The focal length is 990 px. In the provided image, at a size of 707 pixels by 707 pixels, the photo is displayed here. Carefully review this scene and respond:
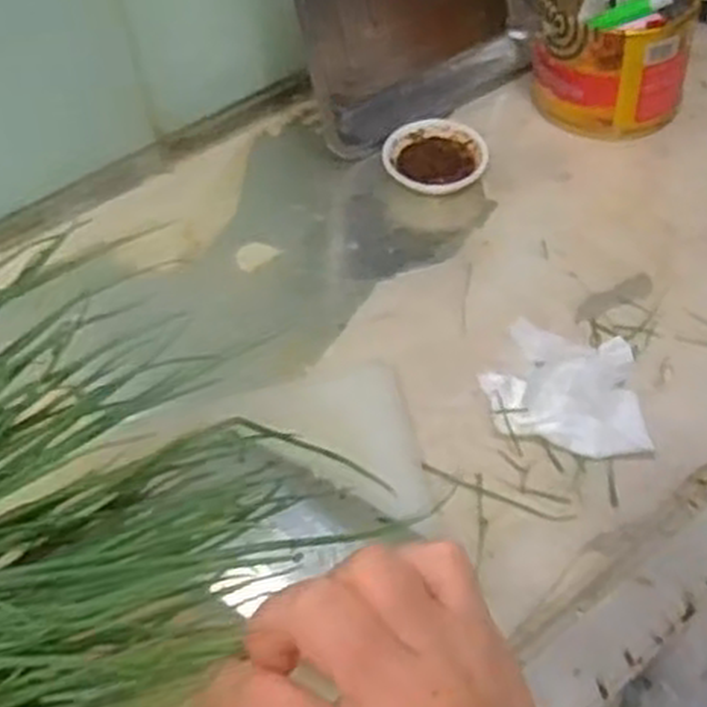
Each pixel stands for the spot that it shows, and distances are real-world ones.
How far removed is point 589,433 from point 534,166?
0.288 meters

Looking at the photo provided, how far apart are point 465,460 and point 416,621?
15.49 inches

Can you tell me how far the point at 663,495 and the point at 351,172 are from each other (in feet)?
1.291

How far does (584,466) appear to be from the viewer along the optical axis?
684mm

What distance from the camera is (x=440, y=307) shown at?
77.2cm

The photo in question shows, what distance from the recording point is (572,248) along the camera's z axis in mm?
802

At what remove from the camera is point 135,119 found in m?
0.825

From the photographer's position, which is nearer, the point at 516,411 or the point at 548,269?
the point at 516,411

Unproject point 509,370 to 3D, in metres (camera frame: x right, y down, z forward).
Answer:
(0.115, 0.012, 0.725)

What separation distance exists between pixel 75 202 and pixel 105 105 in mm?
93

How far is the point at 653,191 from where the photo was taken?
2.744 ft

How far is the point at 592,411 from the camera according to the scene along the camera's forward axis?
689 millimetres

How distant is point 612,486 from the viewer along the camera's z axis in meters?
0.676

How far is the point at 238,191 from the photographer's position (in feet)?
2.850

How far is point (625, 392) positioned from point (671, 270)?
13.4 cm

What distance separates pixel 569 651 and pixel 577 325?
308 mm

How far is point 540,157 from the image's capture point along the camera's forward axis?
87.3 centimetres

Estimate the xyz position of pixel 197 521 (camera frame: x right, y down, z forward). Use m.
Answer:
(-0.057, 0.062, 0.383)

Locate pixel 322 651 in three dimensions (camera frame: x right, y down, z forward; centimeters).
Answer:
(-0.8, 8.5, 29.3)

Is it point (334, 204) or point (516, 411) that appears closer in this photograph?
point (516, 411)
